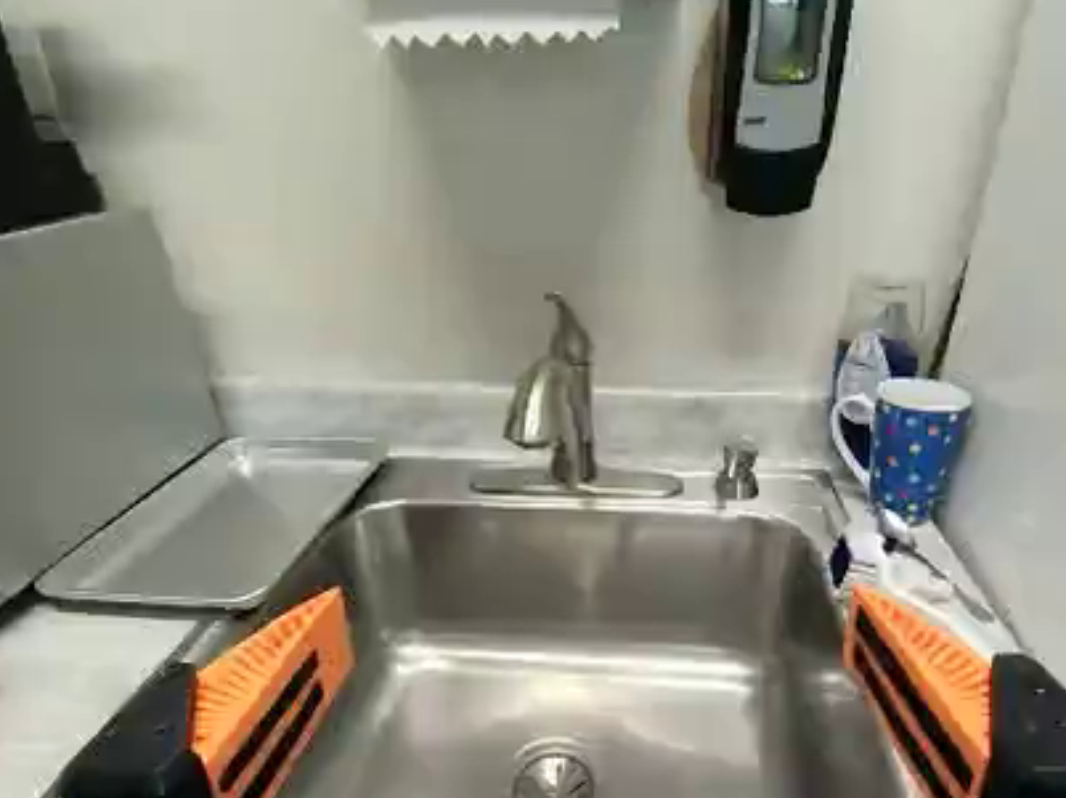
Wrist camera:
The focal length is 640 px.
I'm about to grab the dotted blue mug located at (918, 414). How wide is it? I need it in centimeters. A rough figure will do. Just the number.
15
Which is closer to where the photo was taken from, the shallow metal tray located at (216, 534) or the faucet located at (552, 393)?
faucet
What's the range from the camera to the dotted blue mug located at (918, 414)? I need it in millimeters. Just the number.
631
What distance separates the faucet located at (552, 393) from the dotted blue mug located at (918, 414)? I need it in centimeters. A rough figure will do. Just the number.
37
